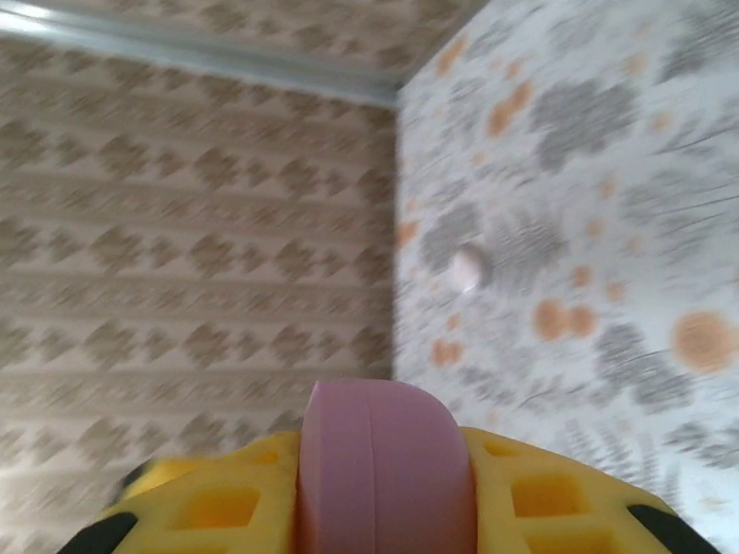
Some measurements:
**Question:** the camera and pixel (x=408, y=242) less than 17 in apart?
**Answer:** No.

**Question:** Say whether pixel (x=337, y=454) is located less than 2 in from the camera that shot this.
**Answer:** No.

**Question:** Which has more distance from the camera: pixel (x=705, y=280) or pixel (x=227, y=203)? Tell me briefly.
**Answer:** The farther one is pixel (x=227, y=203).

**Question:** Give the depth of pixel (x=80, y=321) relative to the camera. Give it in inches. Tell me briefly.
**Answer:** I'd say 27.1 in.

**Question:** Depth estimate for pixel (x=101, y=50), please. Give it in inches. Tell me briefly.
**Answer:** Estimated at 28.2 in.

**Question:** Range to pixel (x=61, y=112), in inches? Tell me briefly.
**Answer:** Around 27.3 in.

